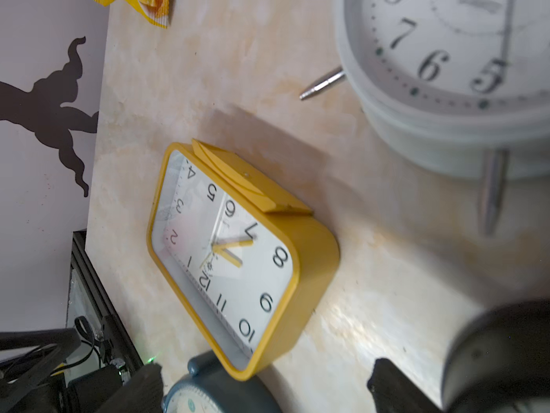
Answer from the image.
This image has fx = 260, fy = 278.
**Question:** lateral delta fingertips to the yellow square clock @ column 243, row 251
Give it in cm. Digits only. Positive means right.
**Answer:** -1.6

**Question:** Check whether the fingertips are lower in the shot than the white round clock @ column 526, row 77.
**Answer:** yes

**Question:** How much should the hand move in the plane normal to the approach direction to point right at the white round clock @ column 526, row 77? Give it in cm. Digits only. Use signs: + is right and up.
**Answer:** 6.7, 9.0

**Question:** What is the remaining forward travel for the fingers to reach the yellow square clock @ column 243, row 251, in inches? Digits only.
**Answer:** 3.1

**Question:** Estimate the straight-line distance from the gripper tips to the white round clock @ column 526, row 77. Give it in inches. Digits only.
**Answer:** 4.4

